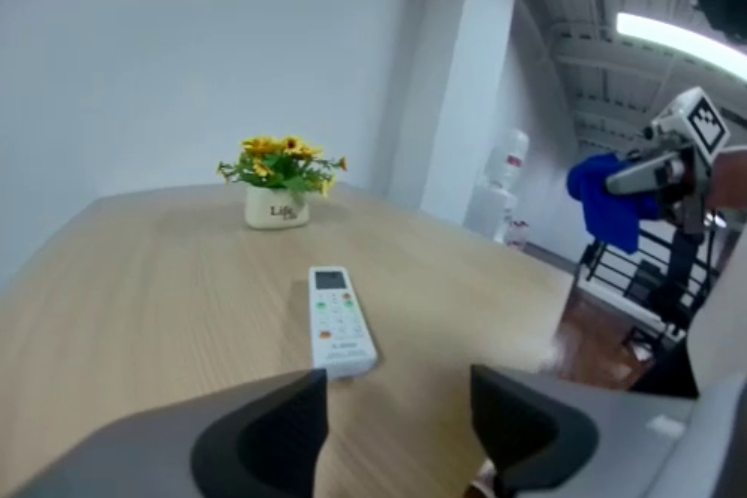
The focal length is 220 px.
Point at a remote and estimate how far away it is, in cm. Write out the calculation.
Pixel: (340, 322)
Endpoints: (311, 324), (366, 320)
Span in pixels = sqrt((366 - 311)**2 + (324 - 320)**2) = 55 px
Physical span ~ 4.4 cm
Distance = focal length * physical span / span in pixels = 220 * 4.4 / 55 = 17.6 cm
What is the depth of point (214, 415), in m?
0.047
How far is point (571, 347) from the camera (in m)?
1.188
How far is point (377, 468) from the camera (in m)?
0.095
